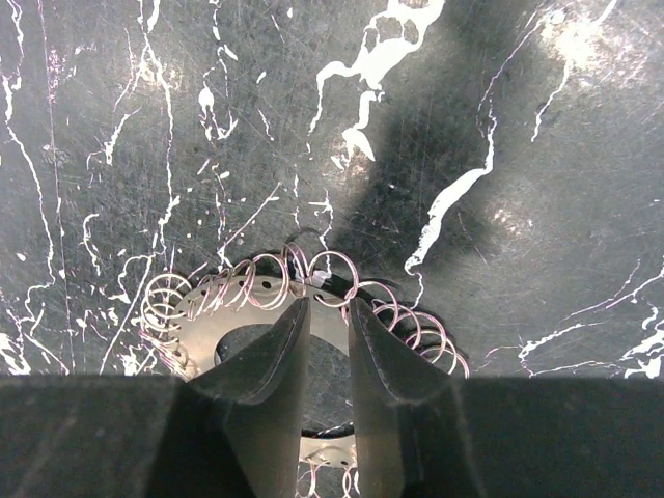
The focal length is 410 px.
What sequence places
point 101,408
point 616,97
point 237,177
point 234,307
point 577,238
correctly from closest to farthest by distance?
point 101,408 < point 616,97 < point 577,238 < point 237,177 < point 234,307

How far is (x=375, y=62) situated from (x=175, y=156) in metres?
0.087

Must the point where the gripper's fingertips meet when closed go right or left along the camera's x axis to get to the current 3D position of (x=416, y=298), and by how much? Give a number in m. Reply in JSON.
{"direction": "right", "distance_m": 0.035}

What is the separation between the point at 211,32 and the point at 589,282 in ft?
0.503

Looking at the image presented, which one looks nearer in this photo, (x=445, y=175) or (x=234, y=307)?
(x=445, y=175)

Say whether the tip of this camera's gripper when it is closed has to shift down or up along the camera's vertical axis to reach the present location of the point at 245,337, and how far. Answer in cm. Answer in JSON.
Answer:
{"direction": "down", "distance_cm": 2.3}

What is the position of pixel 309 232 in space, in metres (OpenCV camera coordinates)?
(-0.009, -0.008, 0.162)

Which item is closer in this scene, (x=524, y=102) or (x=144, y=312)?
(x=524, y=102)

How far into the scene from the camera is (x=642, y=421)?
0.031m

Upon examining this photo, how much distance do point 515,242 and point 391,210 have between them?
0.044 metres

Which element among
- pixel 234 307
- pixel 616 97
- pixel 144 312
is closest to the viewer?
pixel 616 97

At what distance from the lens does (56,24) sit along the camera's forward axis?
0.482ft

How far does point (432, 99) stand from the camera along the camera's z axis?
0.407 ft

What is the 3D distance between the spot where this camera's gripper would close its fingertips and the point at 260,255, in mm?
42

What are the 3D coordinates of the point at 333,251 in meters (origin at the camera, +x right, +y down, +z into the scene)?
(0.000, -0.001, 0.163)

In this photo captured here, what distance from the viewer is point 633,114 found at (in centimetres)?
11.1

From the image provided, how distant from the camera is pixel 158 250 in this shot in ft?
0.629

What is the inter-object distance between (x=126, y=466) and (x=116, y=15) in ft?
0.518

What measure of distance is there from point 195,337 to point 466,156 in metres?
0.155

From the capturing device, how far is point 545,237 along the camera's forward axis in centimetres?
13.6

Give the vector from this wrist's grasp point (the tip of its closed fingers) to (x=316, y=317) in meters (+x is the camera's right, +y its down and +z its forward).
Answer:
(-0.005, 0.008, 0.028)

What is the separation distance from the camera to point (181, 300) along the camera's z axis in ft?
0.641

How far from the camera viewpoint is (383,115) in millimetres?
131

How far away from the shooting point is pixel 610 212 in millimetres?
126

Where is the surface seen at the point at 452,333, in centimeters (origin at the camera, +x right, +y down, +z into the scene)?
(5.0, 3.3, 16.8)

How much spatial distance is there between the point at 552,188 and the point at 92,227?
19.9 centimetres
